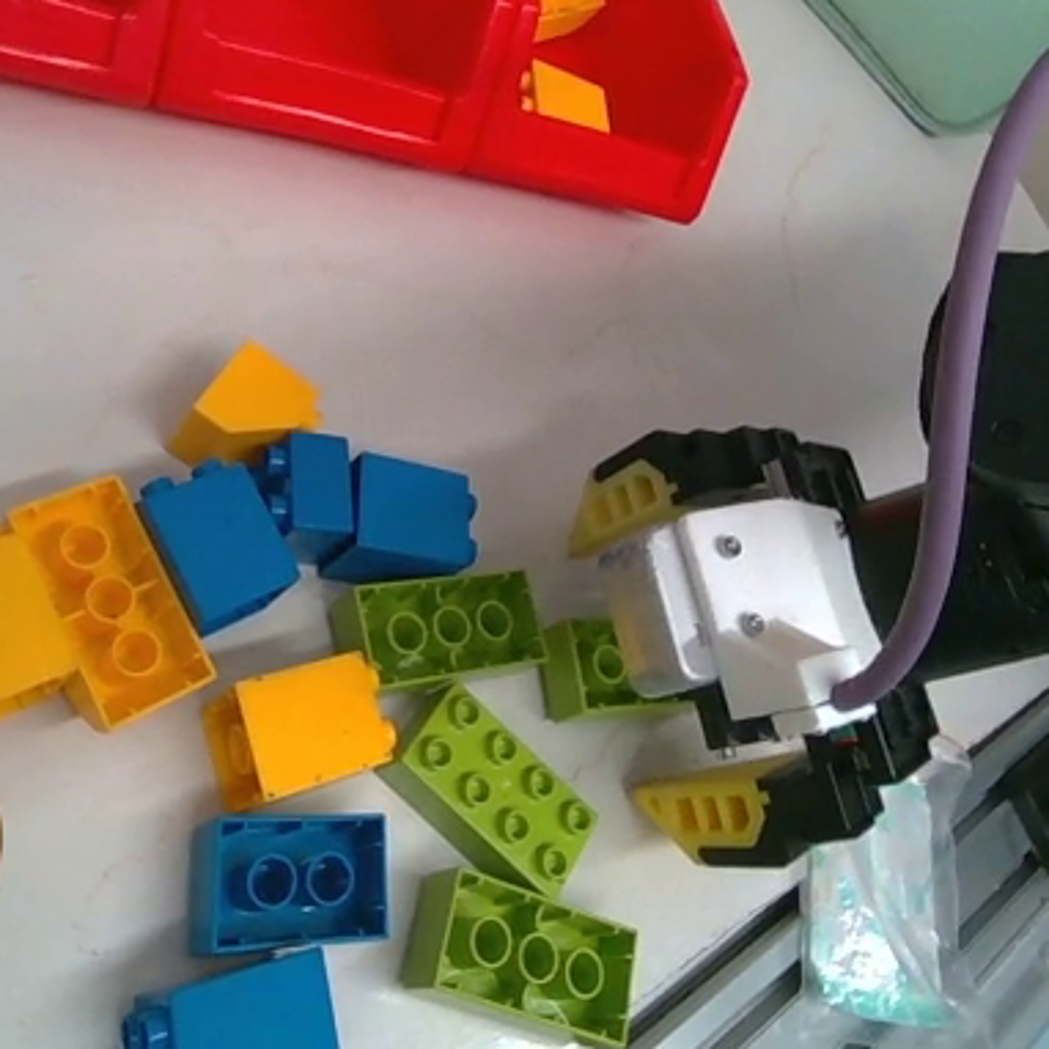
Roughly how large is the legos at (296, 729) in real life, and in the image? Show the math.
True size ≈ 4.8 cm
Edge pixels: (213, 755), (381, 703)
Size in the image = √((381 − 213)² + (755 − 703)²) = 176 px
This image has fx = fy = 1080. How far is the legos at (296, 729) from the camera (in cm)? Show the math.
Distance from the camera = focal length × true size / size in the image = 1080 × 4.8 / 176 = 29.5 cm
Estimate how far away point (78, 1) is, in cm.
33.7
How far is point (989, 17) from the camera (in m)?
0.651
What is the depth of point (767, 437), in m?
0.360
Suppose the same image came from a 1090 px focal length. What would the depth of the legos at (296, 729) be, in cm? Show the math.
Distance from the camera = focal length × true size / size in the image = 1090 × 4.8 / 176 = 29.7 cm
